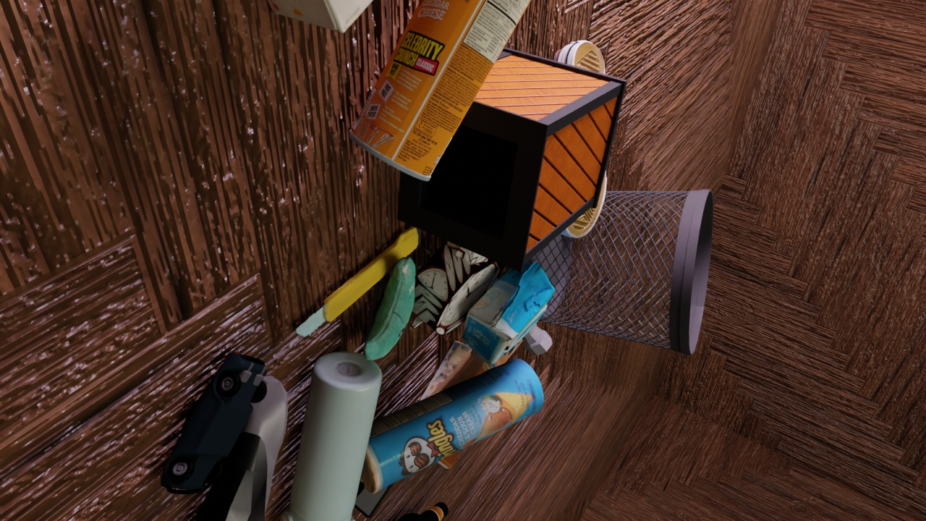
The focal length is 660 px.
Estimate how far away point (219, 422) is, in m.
0.49
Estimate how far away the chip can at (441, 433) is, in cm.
76.1
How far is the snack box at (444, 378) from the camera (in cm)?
92.2
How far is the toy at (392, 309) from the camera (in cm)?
64.8
